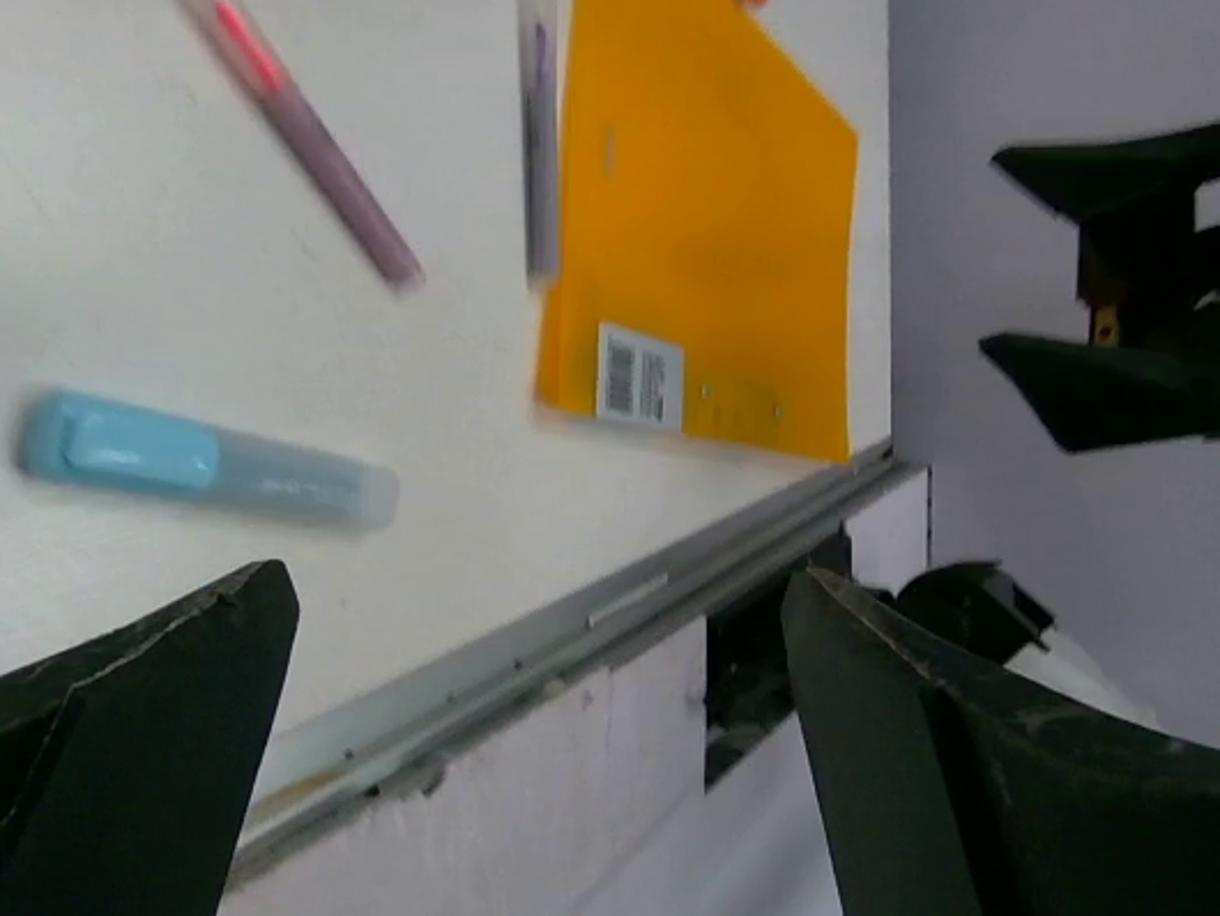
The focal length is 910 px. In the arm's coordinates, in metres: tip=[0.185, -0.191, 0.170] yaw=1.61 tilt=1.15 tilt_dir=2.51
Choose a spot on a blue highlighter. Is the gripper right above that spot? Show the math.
Blue highlighter: at (206, 456)
Spot straight below the gripper: (85, 512)
Gap right in the image ≈ 0.026 m
Gap up in the image ≈ 0.014 m
Image right, in the arm's axes = (cos(yaw), sin(yaw)) = (cos(1.61), sin(1.61)) = (-0.039, 0.999)
Image up, in the arm's axes = (-sin(yaw), cos(yaw)) = (-0.999, -0.039)
Move = gap right * image right + gap up * image up = 0.026 * (-0.039, 0.999) + 0.014 * (-0.999, -0.039) = (-0.015, 0.025) m
New position = tip + move = (0.185, -0.191) + (-0.015, 0.025) = (0.170, -0.166) m
Distance to move = sqrt((-0.015)^2 + 0.025^2) = 0.029 m
Lined up (within 0.02 m)? 0.029 >= 0.02, so no
